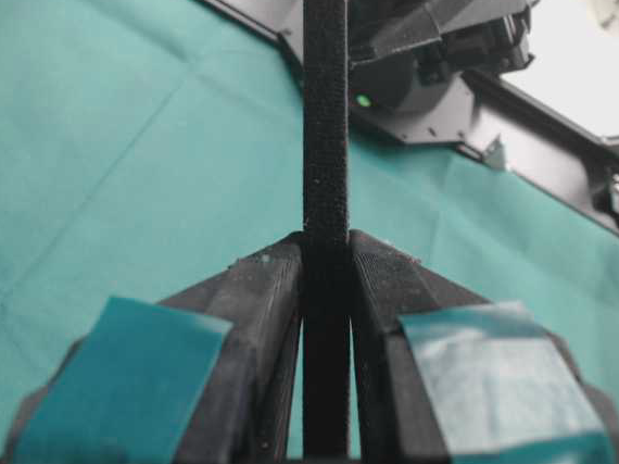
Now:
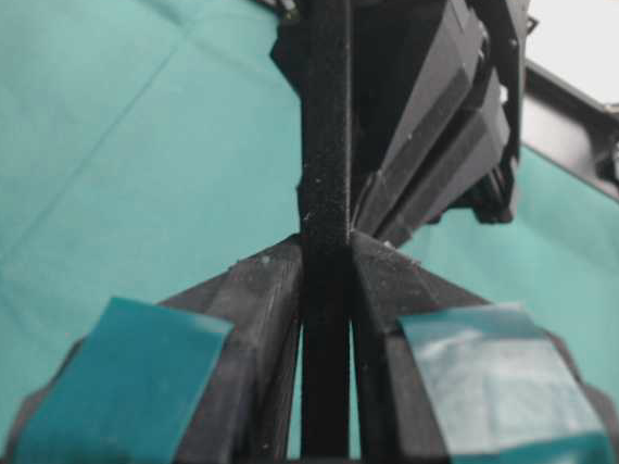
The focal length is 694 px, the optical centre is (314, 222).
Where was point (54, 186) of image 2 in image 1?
[60, 220]
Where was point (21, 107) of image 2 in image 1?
[28, 141]
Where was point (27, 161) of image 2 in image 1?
[34, 195]
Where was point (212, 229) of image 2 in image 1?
[215, 263]
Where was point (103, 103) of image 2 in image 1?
[109, 138]
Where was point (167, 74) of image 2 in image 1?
[172, 109]
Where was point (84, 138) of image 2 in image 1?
[89, 172]
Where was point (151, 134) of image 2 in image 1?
[156, 168]
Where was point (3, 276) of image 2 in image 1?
[10, 310]
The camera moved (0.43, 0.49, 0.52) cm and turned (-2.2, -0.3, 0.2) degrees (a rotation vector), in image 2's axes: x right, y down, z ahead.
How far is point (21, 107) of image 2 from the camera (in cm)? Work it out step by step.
In image 1: (28, 141)
Lens distortion: small
With the camera's turn undone = (28, 141) rotated by (2.2, 0.3, -0.2) degrees = (30, 115)
Shift in x = 30 − 21 = 9 px, too small to triangulate
Estimated depth ≈ 43.6 cm
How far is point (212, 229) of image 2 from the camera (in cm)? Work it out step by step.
In image 1: (215, 263)
Lens distortion: small
With the camera's turn undone = (215, 263) rotated by (2.2, 0.3, -0.2) degrees = (219, 237)
Shift in y = 237 − 229 = 8 px, too small to triangulate
Estimated depth ≈ 44.6 cm
